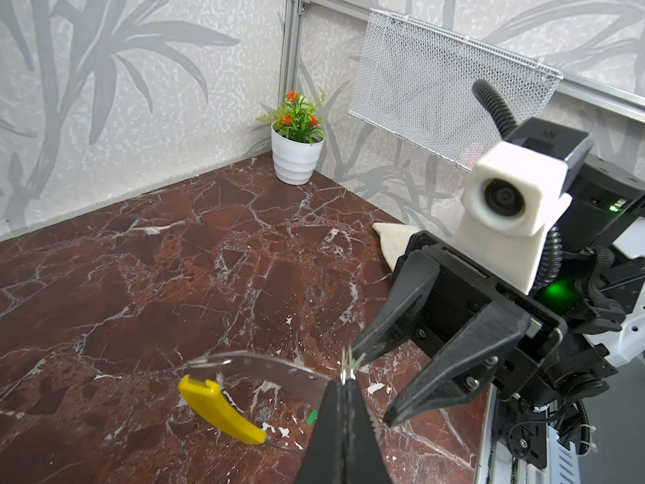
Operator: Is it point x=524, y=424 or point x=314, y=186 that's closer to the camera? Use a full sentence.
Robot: Weighing point x=524, y=424 against point x=314, y=186 for camera distance, the nearer is point x=524, y=424.
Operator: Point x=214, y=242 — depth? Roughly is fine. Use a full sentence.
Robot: Relative to the camera, point x=214, y=242 sits at a depth of 52 centimeters.
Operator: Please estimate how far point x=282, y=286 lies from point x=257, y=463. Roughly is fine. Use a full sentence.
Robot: A string stretched from point x=282, y=286 to point x=257, y=463 would measure 23 centimeters.
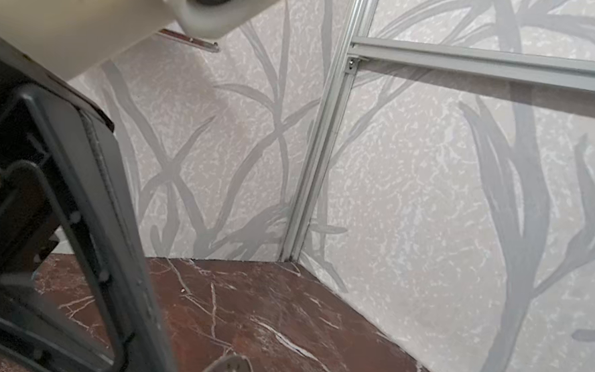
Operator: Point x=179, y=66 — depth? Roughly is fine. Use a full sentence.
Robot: Relative to the camera, point x=179, y=66 sits at a depth of 71 centimeters.
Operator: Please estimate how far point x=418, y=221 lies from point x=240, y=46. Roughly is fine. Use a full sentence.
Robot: A string stretched from point x=418, y=221 to point x=240, y=46 would measure 39 centimeters.
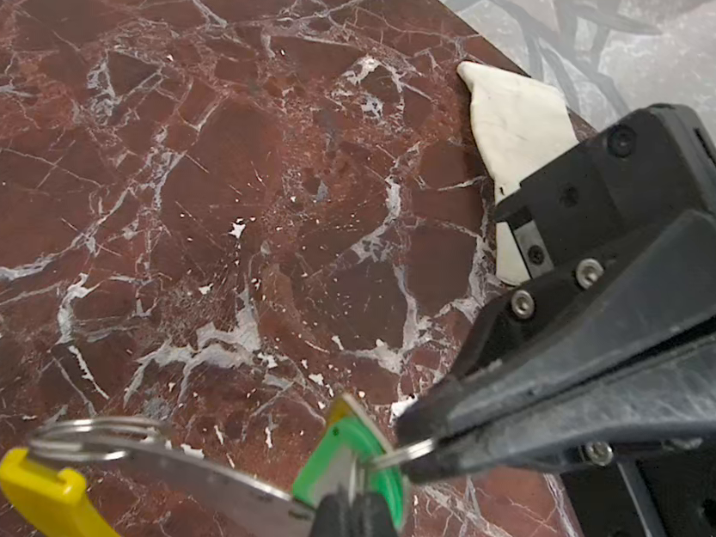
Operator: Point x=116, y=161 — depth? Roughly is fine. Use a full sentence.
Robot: Relative to the camera, point x=116, y=161 sits at a depth of 39 centimeters.
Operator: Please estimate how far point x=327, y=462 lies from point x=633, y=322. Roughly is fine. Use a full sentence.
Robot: A string stretched from point x=327, y=462 to point x=633, y=322 would measure 6 centimeters.
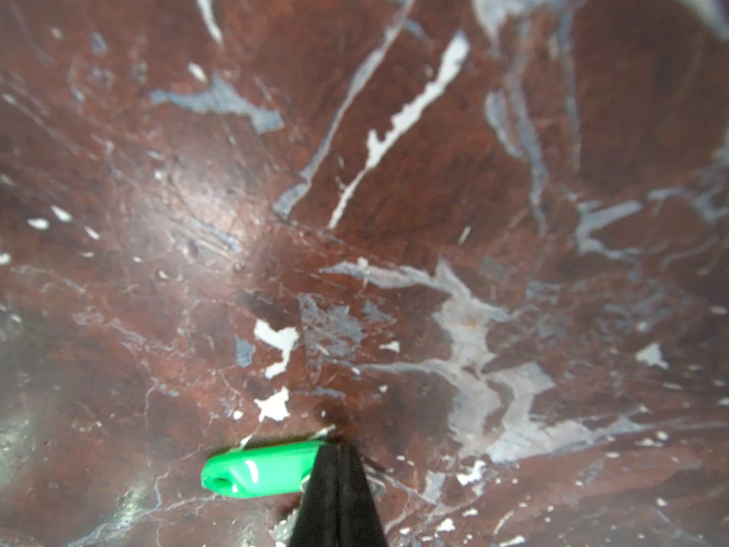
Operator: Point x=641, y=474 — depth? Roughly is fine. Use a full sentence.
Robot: Relative to the camera, point x=641, y=474 sits at a depth of 11 centimeters.
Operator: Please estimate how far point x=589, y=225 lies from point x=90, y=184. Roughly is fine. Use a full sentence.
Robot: A string stretched from point x=589, y=225 to point x=90, y=184 would measure 10 centimeters.
